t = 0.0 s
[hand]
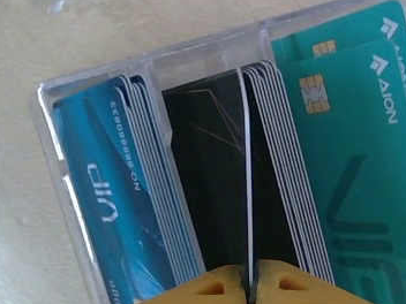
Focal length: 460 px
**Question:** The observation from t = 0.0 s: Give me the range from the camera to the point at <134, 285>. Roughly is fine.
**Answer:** Depth: 16 cm.

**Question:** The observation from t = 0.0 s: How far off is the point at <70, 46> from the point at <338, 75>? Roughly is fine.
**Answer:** ~11 cm

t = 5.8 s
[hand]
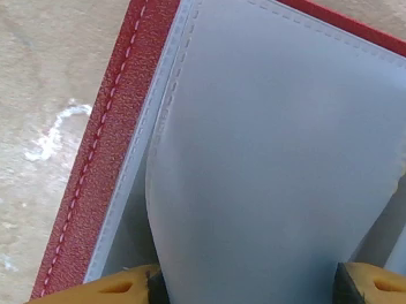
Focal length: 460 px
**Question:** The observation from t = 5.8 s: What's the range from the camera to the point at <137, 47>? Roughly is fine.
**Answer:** It's 10 cm away.

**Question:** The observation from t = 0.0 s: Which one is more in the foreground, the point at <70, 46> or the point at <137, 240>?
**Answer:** Going with the point at <137, 240>.

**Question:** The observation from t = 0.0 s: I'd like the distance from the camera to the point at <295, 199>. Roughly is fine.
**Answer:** 12 cm or so.

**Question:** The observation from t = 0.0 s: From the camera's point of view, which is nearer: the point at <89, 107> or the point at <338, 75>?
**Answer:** The point at <338, 75> is closest.

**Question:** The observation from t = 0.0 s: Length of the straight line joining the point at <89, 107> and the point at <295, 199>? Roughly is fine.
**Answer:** My estimate is 7 cm.

